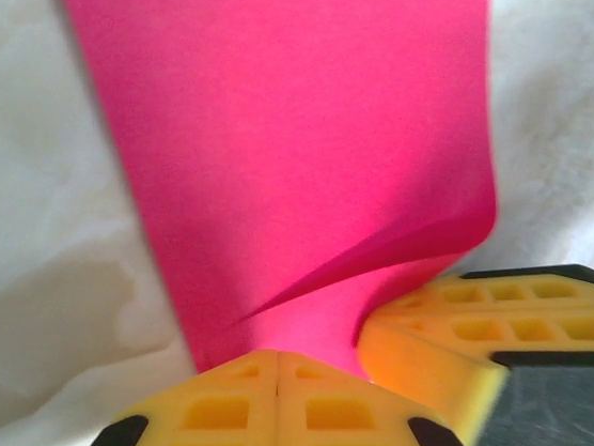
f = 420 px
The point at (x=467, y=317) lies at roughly 10.3 cm from the camera.
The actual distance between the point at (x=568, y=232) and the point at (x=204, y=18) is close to 18.5 cm.
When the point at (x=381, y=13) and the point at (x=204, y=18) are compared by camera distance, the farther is the point at (x=381, y=13).
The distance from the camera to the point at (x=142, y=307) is 8.0 cm.
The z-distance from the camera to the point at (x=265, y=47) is 7.6 cm.
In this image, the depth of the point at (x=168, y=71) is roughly 6.7 cm.
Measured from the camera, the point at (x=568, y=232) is 18.9 cm away.
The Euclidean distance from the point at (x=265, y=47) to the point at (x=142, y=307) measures 5.4 cm.
